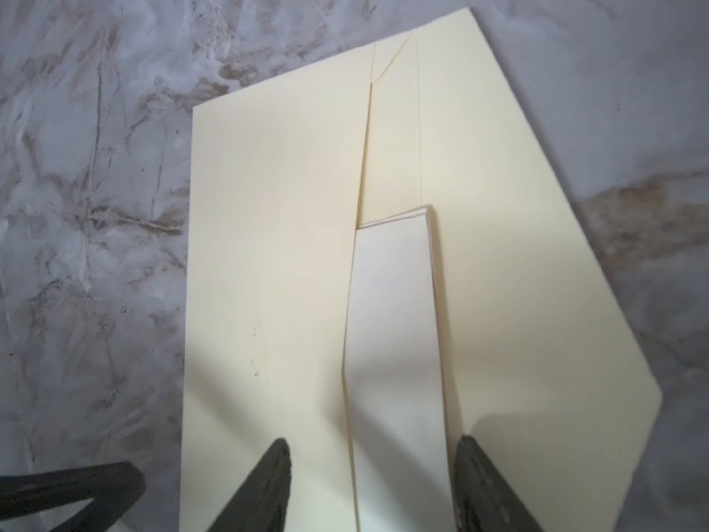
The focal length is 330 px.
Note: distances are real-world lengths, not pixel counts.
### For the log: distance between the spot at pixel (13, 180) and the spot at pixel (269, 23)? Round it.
23 centimeters

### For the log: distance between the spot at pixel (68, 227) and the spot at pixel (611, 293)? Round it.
27 centimeters

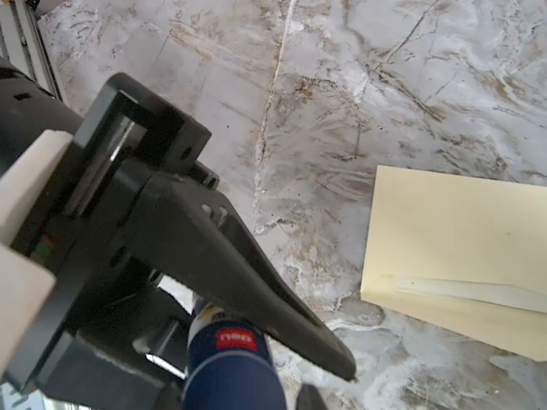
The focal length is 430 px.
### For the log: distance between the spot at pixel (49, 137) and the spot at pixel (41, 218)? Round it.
2 centimeters

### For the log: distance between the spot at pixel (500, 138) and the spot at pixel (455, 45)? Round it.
10 centimeters

